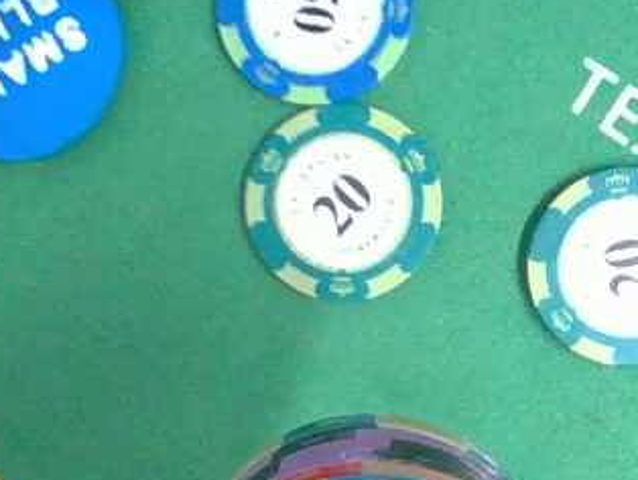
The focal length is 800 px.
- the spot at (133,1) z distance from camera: 0.171 meters
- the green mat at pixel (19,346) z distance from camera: 0.176 meters
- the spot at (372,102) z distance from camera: 0.165 meters
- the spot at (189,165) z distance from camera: 0.170 meters
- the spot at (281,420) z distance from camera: 0.169 meters
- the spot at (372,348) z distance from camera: 0.166 meters
